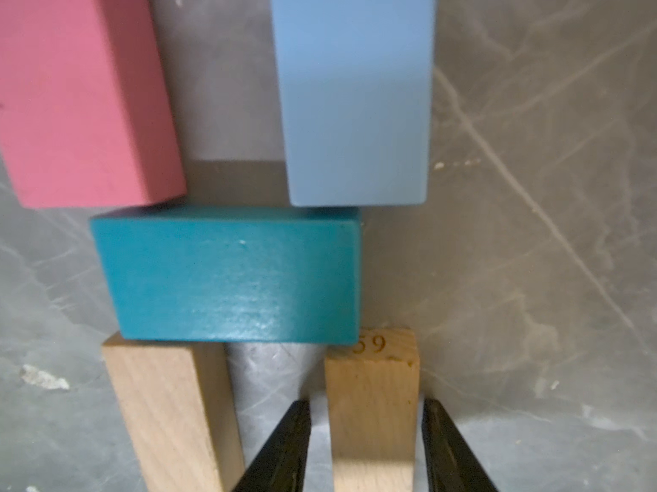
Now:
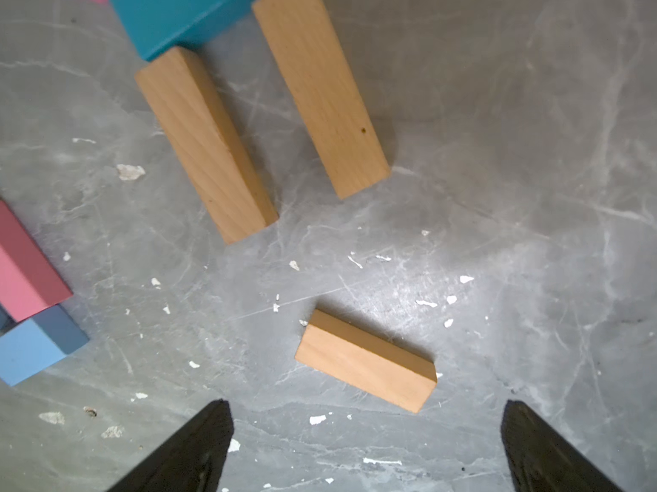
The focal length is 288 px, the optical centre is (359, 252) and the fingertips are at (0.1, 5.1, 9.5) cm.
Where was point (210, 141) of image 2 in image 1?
[193, 452]
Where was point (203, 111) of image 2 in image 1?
[198, 422]
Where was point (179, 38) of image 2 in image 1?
[197, 340]
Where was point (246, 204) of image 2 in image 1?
out of view
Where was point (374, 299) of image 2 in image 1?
out of view
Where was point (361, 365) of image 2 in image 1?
out of view
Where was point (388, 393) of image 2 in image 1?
out of view
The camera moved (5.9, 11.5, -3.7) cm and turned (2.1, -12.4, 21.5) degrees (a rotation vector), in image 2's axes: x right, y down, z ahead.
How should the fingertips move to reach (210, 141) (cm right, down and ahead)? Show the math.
Same point in image 1: (193, 452)
Lens distortion: small
With the camera's turn undone = (193, 452) rotated by (-2.1, 12.4, -21.5) degrees = (343, 488)
Disparity in y = 488 − 141 = 347 px
Pixels from centre = 488 − 252 = 236 px
Depth = (focal length × move down − pixels from centre × move ahead) ÷ disparity = (288 × 11.5 − 236 × (-3.7)) ÷ 347 = (3312 − (-873.2)) ÷ 347 = 4185.2 ÷ 347 = 12.1 cm
Right of the camera ≈ -6.4 cm
Down from the camera ≈ -4.3 cm
Offset = (right, down, depth) − fingertips = (-6.4, -4.3, 12.1) − (0.1, 5.1, 9.5) = (-6.5, -9.4, 2.6) cm
Between the fingers? no
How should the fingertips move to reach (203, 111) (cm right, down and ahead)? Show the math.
Same point in image 1: (198, 422)
Lens distortion: small
With the camera's turn undone = (198, 422) rotated by (-2.1, 12.4, -21.5) degrees = (337, 459)
Disparity in y = 459 − 111 = 348 px
Pixels from centre = 459 − 252 = 207 px
Depth = (focal length × move down − pixels from centre × move ahead) ÷ disparity = (288 × 11.5 − 207 × (-3.7)) ÷ 348 = (3312 − (-765.9)) ÷ 348 = 4077.9 ÷ 348 = 11.7 cm
Right of the camera ≈ -6.4 cm
Down from the camera ≈ -5.4 cm
Offset = (right, down, depth) − fingertips = (-6.4, -5.4, 11.7) − (0.1, 5.1, 9.5) = (-6.5, -10.5, 2.2) cm
Between the fingers? no
